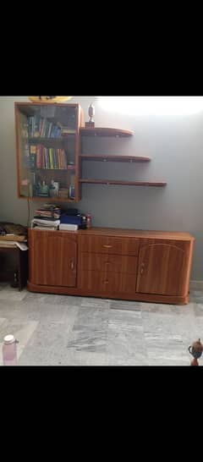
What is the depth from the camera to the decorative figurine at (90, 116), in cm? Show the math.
Opposite edges: (90, 104), (90, 128)
Actual size across the view ~ 24.8 cm
Apparent size = 128 - 104 = 24 px
Focal length ~ 230 px
Depth = focal length * actual size / apparent size = 230 * 24.8 / 24 = 237.7 cm
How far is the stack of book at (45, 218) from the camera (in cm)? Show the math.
Opposite edges: (31, 220), (60, 220)
Actual size across the view ~ 30.9 cm
Apparent size = 60 - 31 = 29 px
Depth = focal length * actual size / apparent size = 230 * 30.9 / 29 = 245.1 cm
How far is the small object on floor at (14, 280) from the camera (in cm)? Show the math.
Opposite edges: (15, 270), (15, 288)
Actual size across the view ~ 20.1 cm
Apparent size = 288 - 270 = 18 px
Depth = focal length * actual size / apparent size = 230 * 20.1 / 18 = 256.8 cm
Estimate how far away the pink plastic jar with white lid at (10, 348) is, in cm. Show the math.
Opposite edges: (10, 334), (9, 365)
Actual size across the view ~ 17.0 cm
Apparent size = sqrt((10 - 9)**2 + (365 - 334)**2) = 31 px
Depth = focal length * actual size / apparent size = 230 * 17.0 / 31 = 126.1 cm
